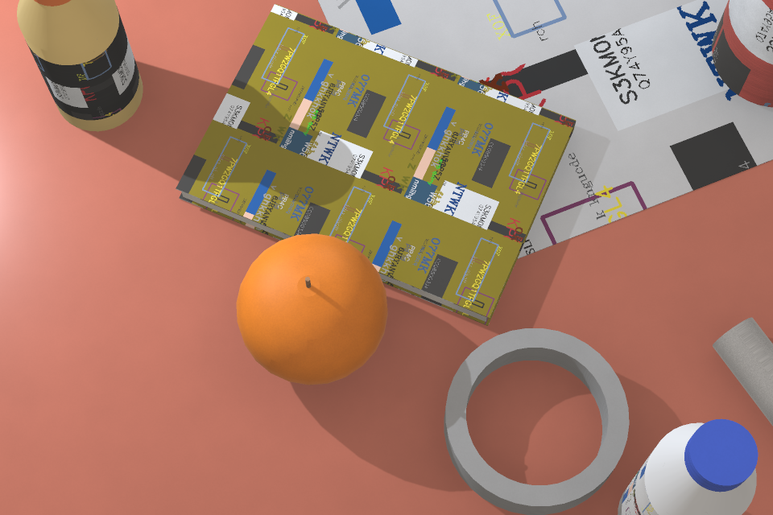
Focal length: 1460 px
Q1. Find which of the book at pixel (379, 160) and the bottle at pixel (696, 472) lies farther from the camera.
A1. book

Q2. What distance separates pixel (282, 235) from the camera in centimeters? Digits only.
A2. 83.7

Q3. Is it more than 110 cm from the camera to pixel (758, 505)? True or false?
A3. false

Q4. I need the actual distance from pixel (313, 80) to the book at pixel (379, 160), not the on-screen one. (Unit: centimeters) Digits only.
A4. 6.5

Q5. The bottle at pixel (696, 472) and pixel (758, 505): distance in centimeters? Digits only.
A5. 16.1

